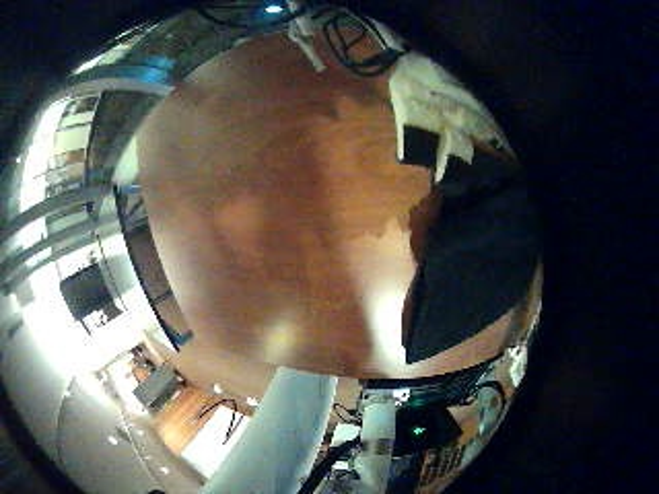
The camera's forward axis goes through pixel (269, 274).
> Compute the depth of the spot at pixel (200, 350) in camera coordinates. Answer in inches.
92.8 in
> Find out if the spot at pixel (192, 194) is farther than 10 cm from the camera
yes
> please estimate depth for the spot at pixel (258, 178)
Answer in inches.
6.4 in
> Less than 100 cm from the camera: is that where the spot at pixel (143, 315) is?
yes
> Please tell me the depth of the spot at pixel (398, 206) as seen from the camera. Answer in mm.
115 mm
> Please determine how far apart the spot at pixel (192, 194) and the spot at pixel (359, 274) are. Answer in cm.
26.3 cm
